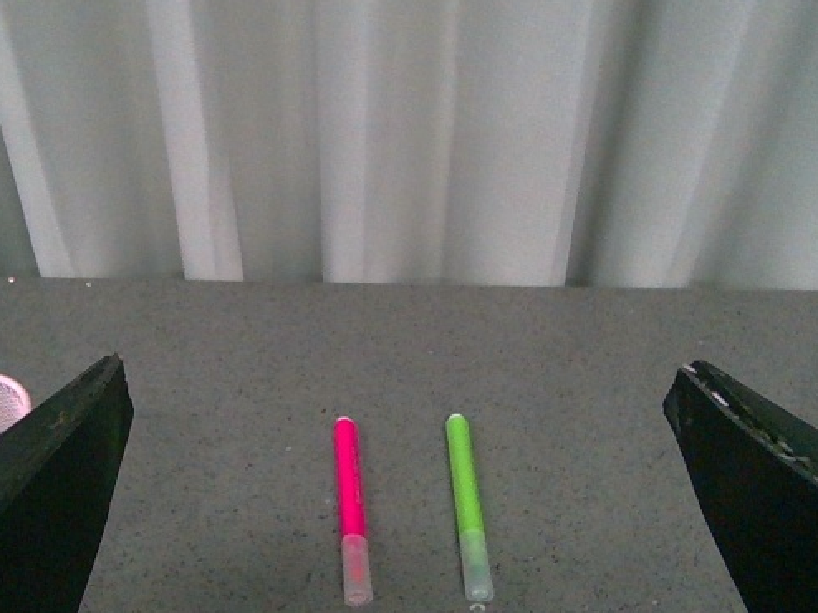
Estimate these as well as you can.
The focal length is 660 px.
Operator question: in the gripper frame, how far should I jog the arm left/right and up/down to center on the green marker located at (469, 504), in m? 0.076 m right, 0.286 m down
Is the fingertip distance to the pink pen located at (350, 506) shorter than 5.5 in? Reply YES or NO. NO
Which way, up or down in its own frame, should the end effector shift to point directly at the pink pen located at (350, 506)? down
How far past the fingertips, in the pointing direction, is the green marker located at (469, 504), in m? 0.197 m
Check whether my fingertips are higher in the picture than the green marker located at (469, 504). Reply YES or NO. YES
